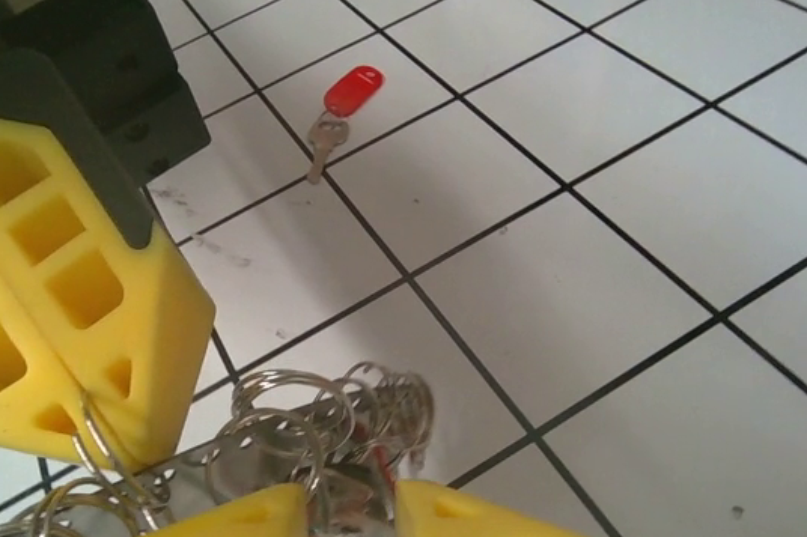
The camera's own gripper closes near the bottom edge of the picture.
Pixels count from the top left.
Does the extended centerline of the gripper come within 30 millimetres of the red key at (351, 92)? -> Yep
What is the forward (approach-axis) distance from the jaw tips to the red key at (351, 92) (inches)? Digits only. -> 13
